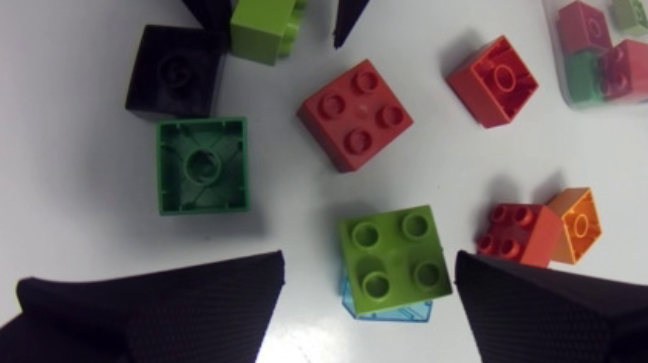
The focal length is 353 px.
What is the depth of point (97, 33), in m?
0.109
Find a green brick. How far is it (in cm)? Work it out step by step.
Pixel: (396, 257)
Edge pixels: (345, 269), (441, 247)
Size in pixels = sqrt((441 - 345)^2 + (269 - 247)^2) = 98 px
Real size: about 3.1 cm
Distance from the camera = focal length * real size / size in pixels = 353 * 3.1 / 98 = 11.2 cm
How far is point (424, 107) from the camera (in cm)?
16.1
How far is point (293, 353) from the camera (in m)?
0.133
